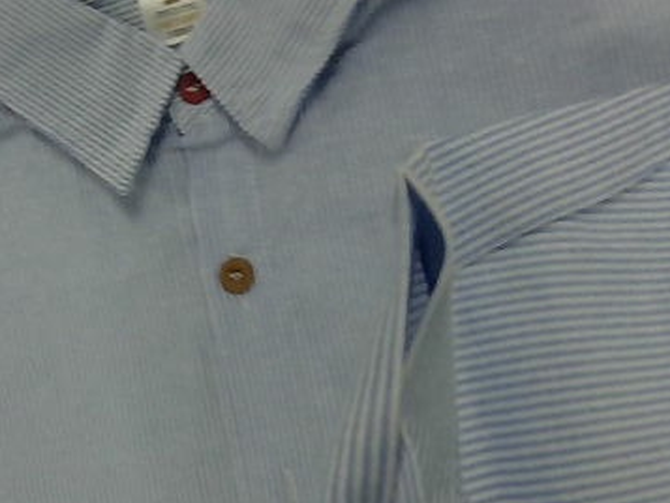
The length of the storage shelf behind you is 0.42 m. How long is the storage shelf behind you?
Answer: The storage shelf behind me is 0.42 m long.
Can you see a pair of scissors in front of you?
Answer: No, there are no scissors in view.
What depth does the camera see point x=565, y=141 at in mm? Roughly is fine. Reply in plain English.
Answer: From the lens, point x=565, y=141 is about 259 millimeters away.
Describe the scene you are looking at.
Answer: I see a close view of a light blue shirt with a finely striped collar, a red button at the neck and a brown button below it. On the right, blue and white striped fabric, which looks like a cuff and sleeve, lies over the front of the shirt.
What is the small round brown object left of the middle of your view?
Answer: A brown button
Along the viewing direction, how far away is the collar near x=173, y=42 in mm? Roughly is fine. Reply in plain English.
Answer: The distance from the camera to the collar near x=173, y=42 is 318 millimeters.
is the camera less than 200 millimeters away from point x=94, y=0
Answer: no
